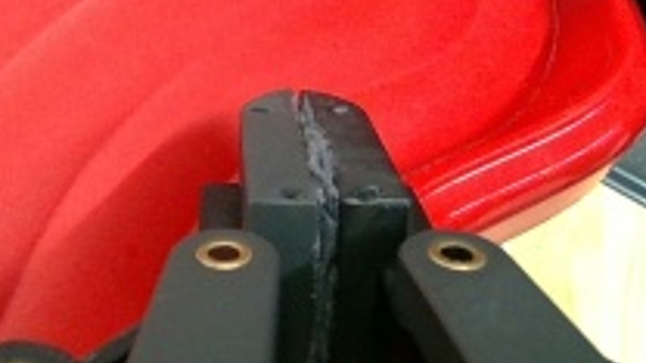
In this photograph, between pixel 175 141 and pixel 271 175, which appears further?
pixel 175 141

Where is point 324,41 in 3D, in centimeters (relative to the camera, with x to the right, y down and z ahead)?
(0.0, -3.2, 15.6)

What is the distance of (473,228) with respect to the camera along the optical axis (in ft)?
0.444

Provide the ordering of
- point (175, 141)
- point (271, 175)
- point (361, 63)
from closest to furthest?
point (271, 175), point (175, 141), point (361, 63)

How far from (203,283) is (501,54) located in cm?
12.1

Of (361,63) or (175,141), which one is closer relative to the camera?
(175,141)

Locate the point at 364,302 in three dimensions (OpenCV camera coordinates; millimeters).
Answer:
(5, 15, 86)

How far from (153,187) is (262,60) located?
0.039 meters

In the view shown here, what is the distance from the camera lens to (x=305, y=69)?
15.1 centimetres

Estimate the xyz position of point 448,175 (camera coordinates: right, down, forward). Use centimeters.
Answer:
(2.4, -0.1, 13.4)

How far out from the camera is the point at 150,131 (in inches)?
5.25

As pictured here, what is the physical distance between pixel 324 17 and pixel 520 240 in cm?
39.6

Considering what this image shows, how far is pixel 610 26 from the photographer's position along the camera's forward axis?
16.4 centimetres

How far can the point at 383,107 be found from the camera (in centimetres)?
15.3

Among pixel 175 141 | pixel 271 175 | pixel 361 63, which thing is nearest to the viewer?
pixel 271 175

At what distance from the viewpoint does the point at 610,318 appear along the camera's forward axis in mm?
504

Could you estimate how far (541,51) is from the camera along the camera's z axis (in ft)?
0.562

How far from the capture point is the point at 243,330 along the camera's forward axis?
2.47 inches

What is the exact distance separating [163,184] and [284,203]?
5.6 centimetres

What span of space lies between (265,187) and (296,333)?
0.019 m

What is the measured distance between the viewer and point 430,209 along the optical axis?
13.1 centimetres
